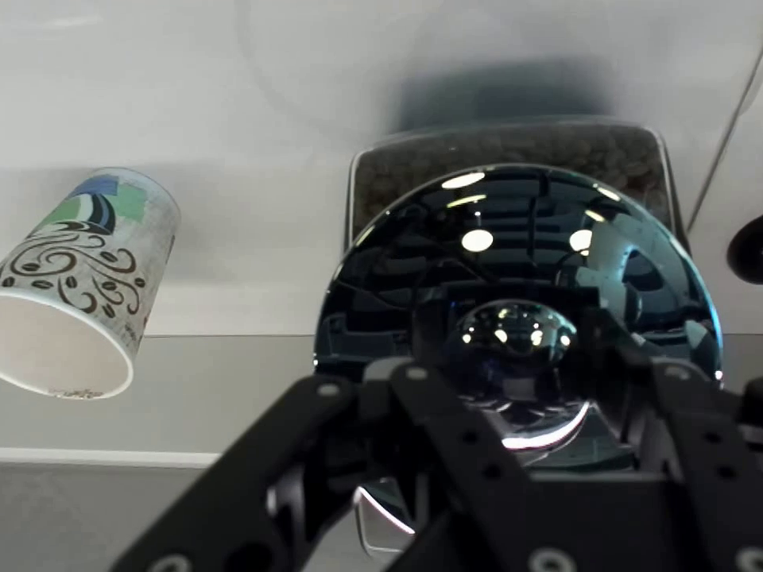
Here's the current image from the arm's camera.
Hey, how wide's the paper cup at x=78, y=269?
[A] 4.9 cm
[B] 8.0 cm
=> B
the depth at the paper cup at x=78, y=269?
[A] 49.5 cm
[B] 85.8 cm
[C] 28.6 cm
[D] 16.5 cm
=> C
